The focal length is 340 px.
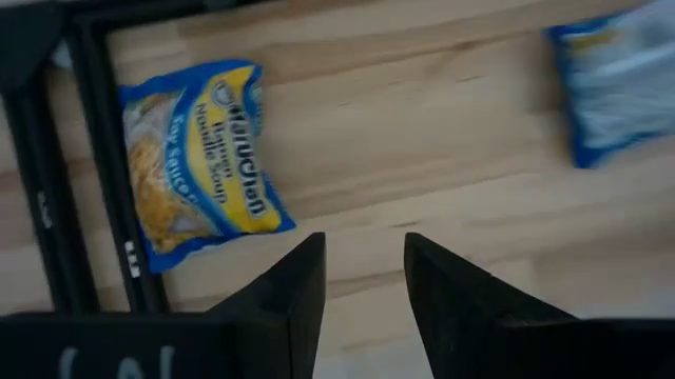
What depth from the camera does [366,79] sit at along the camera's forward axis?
0.922ft

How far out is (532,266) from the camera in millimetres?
294

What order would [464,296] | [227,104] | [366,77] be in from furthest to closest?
[366,77]
[227,104]
[464,296]

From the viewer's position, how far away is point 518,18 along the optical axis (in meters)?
0.284

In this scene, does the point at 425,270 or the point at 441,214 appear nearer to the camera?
the point at 425,270

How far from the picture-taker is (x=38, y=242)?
0.260 meters

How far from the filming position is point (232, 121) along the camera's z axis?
240 millimetres

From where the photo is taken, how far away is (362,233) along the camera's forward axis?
287 mm

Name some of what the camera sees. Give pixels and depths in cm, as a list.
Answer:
- black frame rail (118,200): 26.6 cm
- blue-and-yellow packet (201,162): 23.6 cm

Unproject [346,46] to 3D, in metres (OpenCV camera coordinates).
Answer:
(0.006, -0.120, 0.279)

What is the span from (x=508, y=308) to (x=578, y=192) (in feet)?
0.958

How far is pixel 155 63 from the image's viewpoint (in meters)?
0.274

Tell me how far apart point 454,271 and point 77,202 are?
305mm

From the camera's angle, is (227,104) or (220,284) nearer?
(227,104)

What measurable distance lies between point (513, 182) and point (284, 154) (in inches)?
7.69

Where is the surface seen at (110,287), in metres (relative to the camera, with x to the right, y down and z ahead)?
(-0.187, 0.078, 0.276)

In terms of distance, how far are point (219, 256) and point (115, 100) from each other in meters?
0.149

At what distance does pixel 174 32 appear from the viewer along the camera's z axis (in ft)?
0.894
